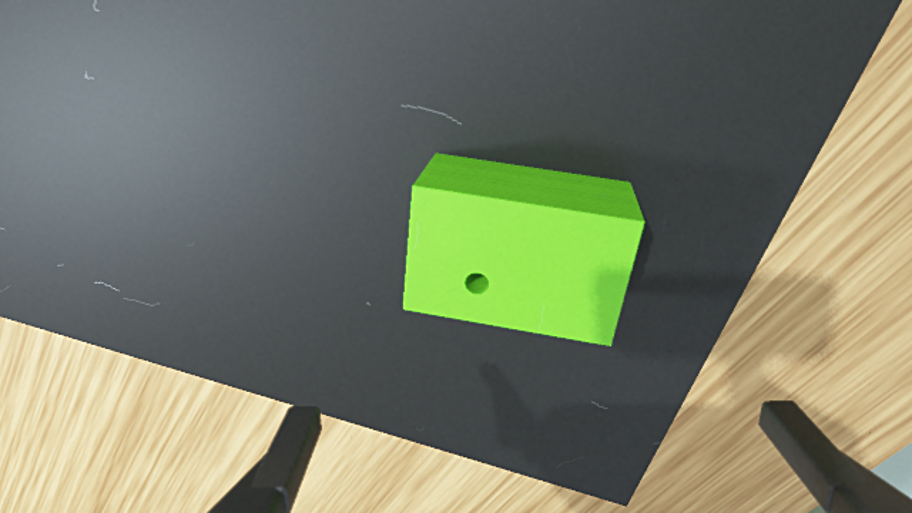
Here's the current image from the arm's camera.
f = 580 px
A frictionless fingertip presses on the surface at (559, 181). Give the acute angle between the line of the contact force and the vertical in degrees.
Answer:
90 degrees
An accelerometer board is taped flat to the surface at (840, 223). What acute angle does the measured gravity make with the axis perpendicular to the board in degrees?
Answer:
0 degrees
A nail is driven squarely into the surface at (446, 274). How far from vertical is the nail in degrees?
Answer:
0 degrees
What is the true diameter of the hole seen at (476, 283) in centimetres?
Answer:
0.9 cm
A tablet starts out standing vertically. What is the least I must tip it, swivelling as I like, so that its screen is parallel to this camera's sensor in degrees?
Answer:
63 degrees
